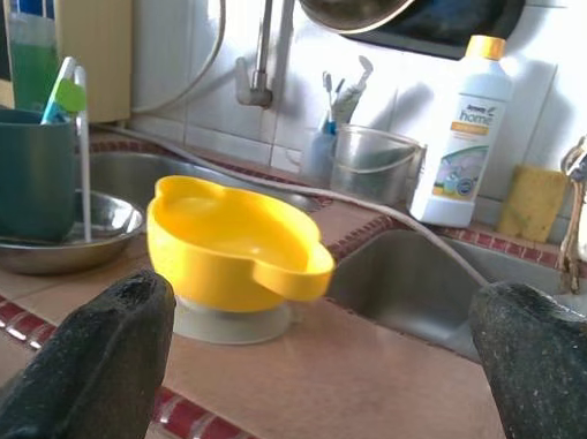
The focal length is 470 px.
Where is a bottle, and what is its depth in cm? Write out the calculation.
Position in the image: (459, 152)
Endpoints: (436, 223), (496, 38)
Size in pixels = sqrt((496 - 436)^2 + (223 - 38)^2) = 194 px
Actual size ≈ 22.2 cm
Distance = focal length * actual size / size in pixels = 470 * 22.2 / 194 = 53.8 cm
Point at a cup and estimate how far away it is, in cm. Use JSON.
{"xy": [5, 164], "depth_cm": 30.3}
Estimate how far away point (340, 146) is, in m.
0.622
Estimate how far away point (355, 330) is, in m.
0.319
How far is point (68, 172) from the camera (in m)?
0.343
